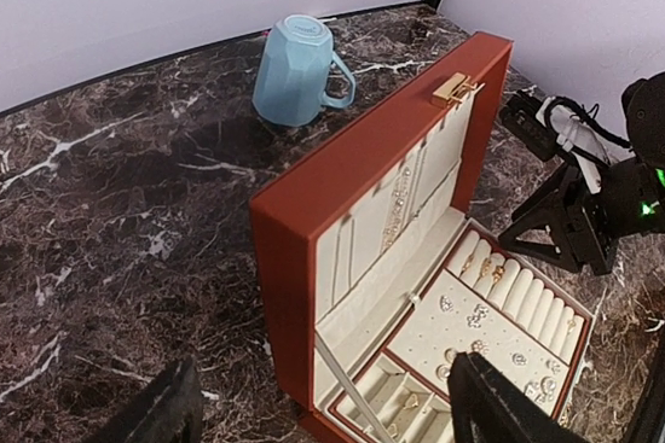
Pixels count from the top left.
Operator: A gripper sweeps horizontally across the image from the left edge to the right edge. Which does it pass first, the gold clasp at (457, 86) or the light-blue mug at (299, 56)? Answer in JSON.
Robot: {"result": "the light-blue mug"}
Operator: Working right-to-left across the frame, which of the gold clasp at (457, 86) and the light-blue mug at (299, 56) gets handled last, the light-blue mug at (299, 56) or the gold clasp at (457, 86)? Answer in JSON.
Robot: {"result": "the light-blue mug"}
